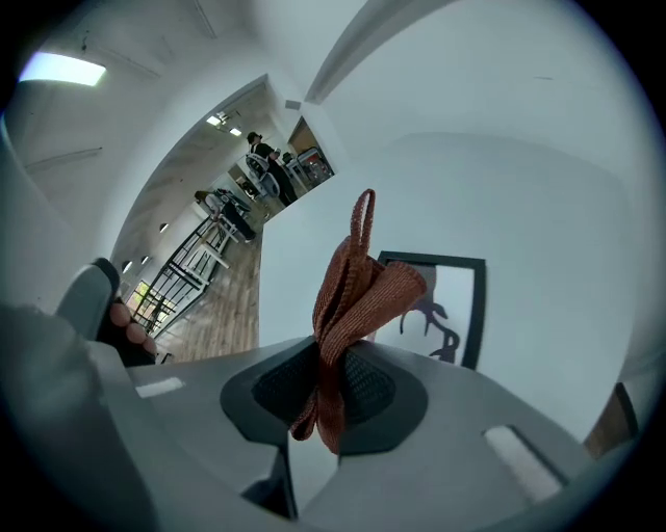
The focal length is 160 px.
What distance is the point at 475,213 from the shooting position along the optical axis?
210mm

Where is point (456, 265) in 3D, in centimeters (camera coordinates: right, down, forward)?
(16.1, 0.5, 17.4)

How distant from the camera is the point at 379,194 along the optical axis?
0.387m

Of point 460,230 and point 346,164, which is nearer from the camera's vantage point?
point 460,230

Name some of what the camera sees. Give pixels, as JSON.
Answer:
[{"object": "rust-coloured cloth", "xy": [355, 286]}]

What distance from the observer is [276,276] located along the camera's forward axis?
0.368 m

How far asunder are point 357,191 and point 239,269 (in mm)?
2645

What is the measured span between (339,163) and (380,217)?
2.150 metres

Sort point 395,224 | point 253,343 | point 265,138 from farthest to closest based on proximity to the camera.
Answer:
point 265,138, point 253,343, point 395,224

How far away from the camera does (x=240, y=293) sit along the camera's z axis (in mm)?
1973

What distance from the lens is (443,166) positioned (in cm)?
34.2

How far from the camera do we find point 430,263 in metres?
0.196

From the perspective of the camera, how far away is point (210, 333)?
177.5cm

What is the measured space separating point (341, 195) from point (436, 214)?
1.061 feet

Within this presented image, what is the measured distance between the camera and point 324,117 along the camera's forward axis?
5.194 ft

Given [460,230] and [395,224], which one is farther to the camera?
[395,224]

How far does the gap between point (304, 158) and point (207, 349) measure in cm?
358.0

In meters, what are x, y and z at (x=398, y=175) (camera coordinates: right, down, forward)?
(0.198, -0.263, 0.419)
